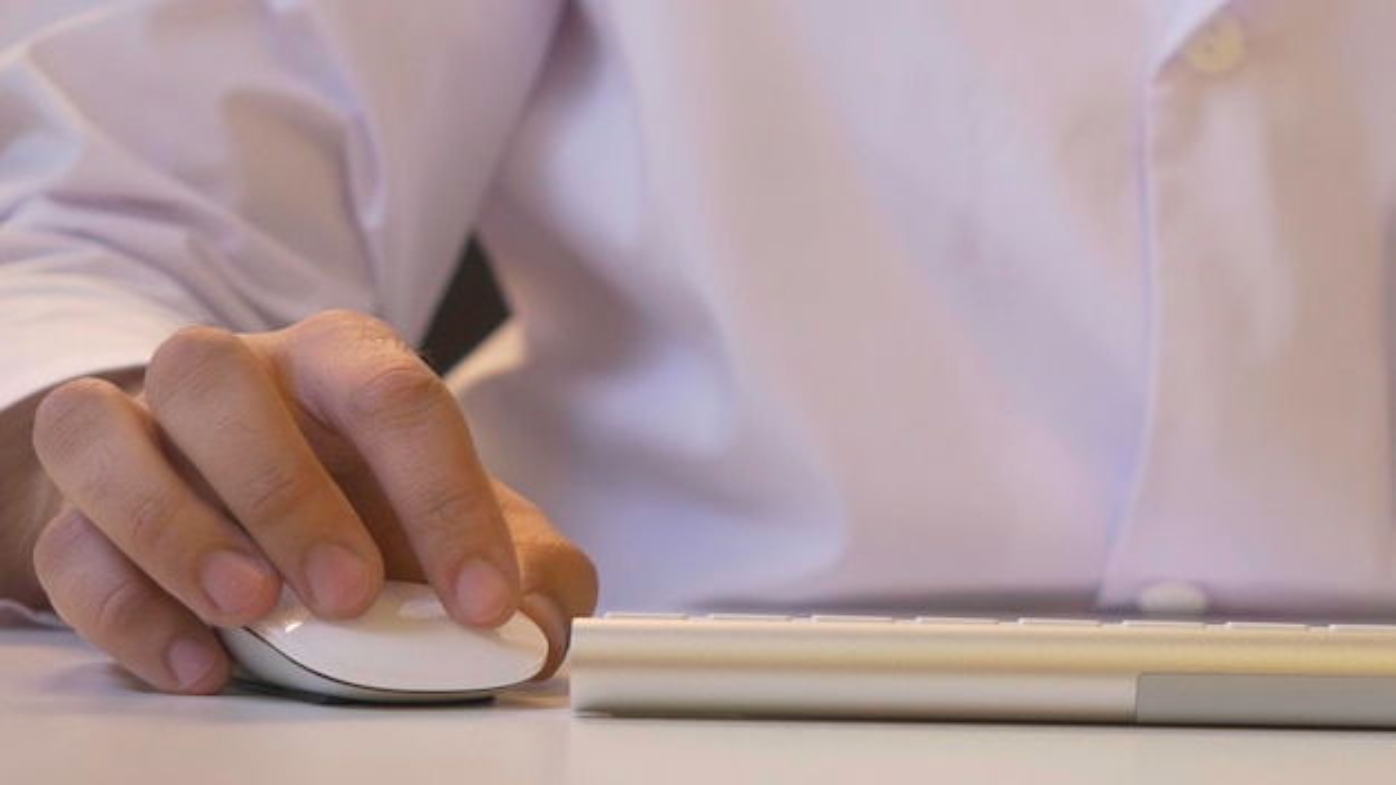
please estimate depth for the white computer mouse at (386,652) Estimated at 54.1 cm.
